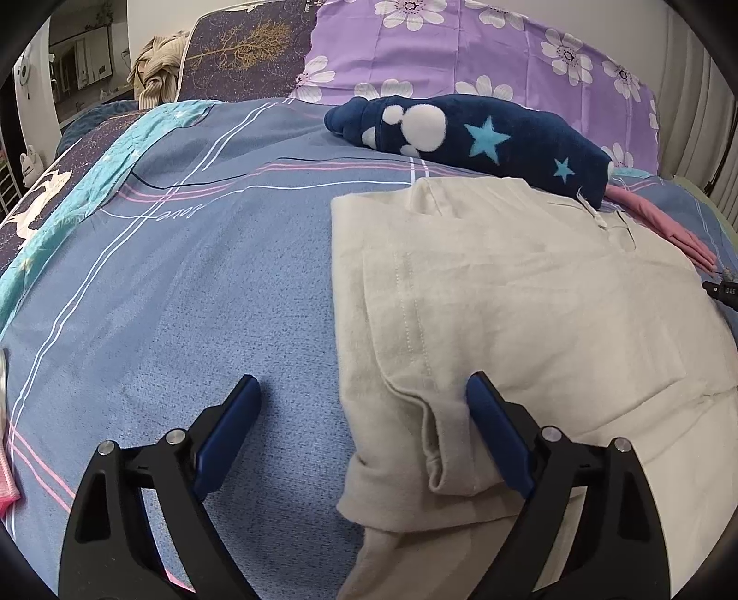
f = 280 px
[request] Range to the cream garment @ 531,300 (cm)? Format: JSON
[reply] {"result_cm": 12.9}
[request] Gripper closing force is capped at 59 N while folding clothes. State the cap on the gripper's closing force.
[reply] 59 N
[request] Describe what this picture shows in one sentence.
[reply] Two dark gripper jaws with blue pads reach over a bed where a cream piece of clothing lies folded on a blue cover, with patterned pillows or cushions behind it.
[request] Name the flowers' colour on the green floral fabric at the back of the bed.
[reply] The floral fabric is purple; its flowers are white.
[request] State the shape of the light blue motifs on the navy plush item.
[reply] Five-pointed stars
